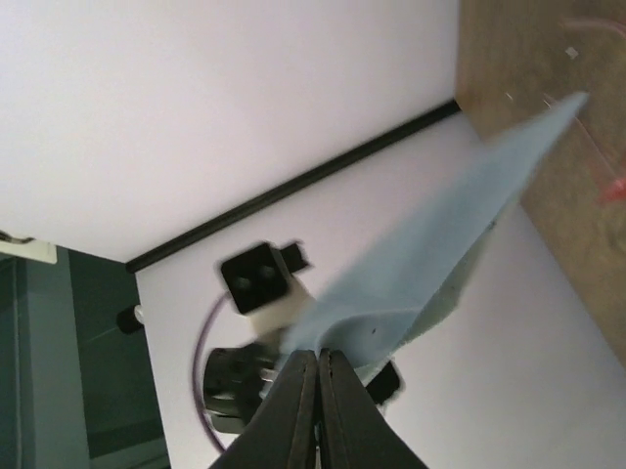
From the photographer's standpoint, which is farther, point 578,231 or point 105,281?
point 105,281

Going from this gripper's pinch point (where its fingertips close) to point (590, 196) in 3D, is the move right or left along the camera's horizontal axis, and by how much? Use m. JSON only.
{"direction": "right", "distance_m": 0.357}

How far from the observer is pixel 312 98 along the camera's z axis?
0.705 m

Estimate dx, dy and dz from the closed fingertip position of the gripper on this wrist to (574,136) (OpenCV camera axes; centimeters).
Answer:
(31.8, -15.3, 36.2)

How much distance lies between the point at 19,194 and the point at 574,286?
0.981 metres

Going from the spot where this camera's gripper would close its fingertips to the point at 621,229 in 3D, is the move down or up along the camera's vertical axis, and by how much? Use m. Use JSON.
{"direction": "up", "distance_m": 0.041}

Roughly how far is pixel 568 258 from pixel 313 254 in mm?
504

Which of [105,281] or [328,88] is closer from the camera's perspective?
[328,88]

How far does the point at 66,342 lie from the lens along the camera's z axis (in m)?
2.369

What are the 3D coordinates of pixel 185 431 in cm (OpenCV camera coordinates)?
(-28.2, 44.3, 85.0)

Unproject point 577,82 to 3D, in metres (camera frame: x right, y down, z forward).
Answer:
(0.287, -0.164, 0.407)

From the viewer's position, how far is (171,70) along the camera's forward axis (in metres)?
0.547

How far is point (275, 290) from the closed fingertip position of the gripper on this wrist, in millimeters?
167

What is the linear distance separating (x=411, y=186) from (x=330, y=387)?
0.844m

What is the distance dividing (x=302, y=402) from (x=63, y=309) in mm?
2889

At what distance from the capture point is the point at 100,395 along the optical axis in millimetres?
2342

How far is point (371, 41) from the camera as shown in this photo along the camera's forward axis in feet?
2.078

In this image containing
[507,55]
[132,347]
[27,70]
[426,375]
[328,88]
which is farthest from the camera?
[132,347]

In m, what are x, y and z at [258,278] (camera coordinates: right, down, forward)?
(-0.035, 0.030, 0.258)

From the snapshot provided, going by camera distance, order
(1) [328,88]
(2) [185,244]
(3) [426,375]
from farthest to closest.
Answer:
(2) [185,244], (3) [426,375], (1) [328,88]

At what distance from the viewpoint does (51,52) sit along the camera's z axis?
1.521ft

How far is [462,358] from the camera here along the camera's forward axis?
2.449 ft

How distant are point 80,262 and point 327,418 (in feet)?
9.871

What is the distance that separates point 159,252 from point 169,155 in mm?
361

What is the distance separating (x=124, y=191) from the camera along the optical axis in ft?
2.456

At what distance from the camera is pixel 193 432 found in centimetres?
84.4
